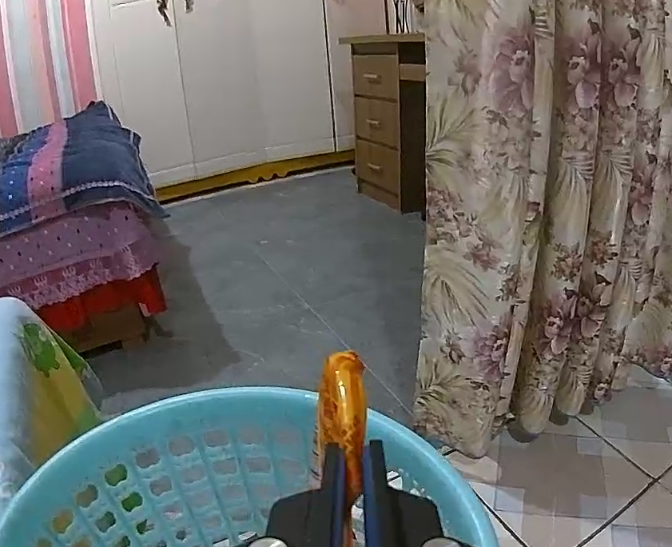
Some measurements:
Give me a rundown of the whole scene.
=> A dark two-fingered gripper is at a shiny orange item over a light blue plastic basket with holes in its sides. Behind it is a room with a grey floor, white cabinet doors, a wooden drawer unit and a bed or seat with blue, pink and red covers. A floral curtain hangs on the right, over a floor of pale tiles.
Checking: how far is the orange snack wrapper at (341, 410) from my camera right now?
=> Roughly 0.124 m.
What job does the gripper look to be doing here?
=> It seems to be putting a shiny orange item into a basket, or lifting it out.
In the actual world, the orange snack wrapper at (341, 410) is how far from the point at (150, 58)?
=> Roughly 2.456 m.
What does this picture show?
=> A gripper with a glossy orange item at a blue plastic basket, in a home with a floral curtain and white cabinets.
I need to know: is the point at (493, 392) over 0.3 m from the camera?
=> Yes.
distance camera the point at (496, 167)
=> Roughly 0.551 m.
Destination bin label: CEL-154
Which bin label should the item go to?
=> CEL-154
